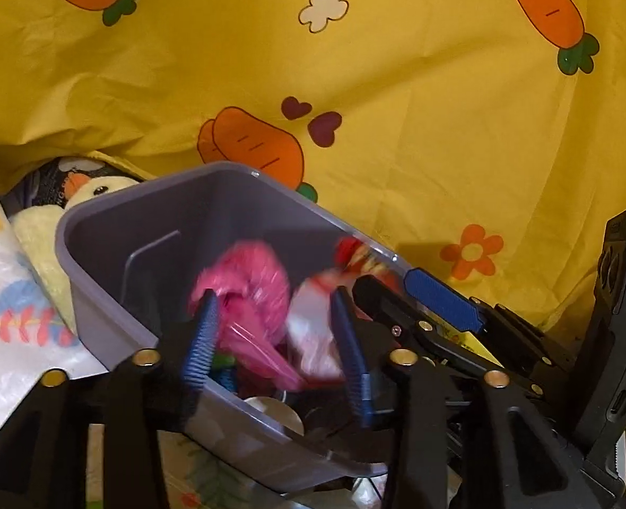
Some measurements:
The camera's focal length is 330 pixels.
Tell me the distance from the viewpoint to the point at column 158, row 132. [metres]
0.430 m
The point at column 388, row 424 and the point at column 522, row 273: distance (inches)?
15.4 in
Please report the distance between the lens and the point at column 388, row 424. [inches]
2.8 in
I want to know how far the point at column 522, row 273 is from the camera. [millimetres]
364 mm
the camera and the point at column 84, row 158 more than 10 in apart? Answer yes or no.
yes
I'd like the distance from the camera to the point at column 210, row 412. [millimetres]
137 mm
